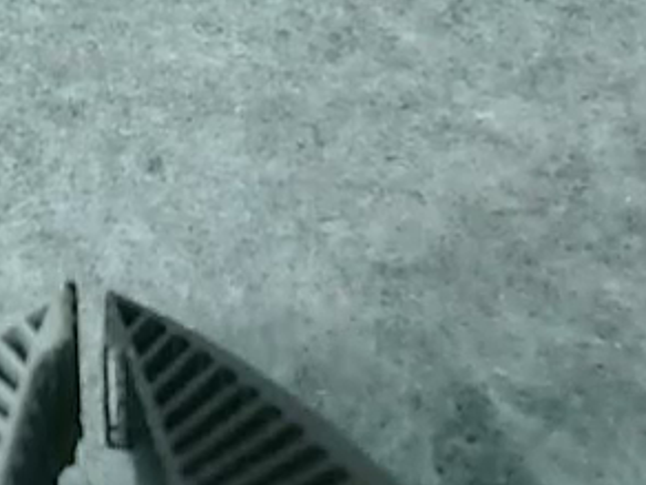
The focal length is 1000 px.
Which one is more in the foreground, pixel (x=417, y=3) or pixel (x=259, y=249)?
pixel (x=259, y=249)
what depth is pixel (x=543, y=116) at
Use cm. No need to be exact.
25
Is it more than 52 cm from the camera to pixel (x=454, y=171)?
no
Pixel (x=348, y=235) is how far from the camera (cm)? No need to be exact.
23
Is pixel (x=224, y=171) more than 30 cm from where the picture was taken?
no
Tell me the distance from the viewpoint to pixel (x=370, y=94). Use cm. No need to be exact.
24
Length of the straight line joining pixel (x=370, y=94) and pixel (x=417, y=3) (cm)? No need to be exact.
3
